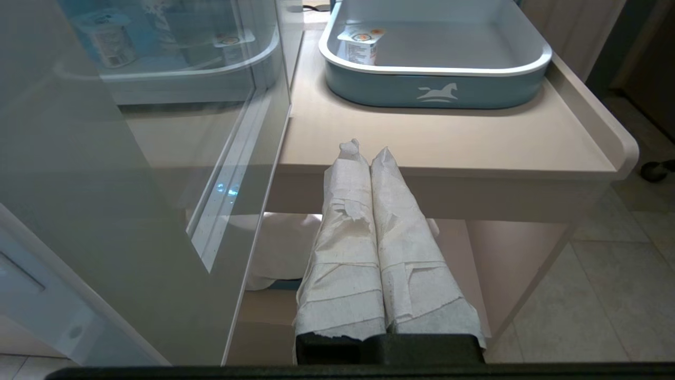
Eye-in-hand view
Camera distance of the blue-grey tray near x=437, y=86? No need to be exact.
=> 19 in.
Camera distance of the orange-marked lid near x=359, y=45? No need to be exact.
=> 21 in.
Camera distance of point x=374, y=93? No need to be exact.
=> 20 in.
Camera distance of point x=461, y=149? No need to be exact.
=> 17 in.
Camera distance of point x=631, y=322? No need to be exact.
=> 46 in.
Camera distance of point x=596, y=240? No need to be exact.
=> 55 in.
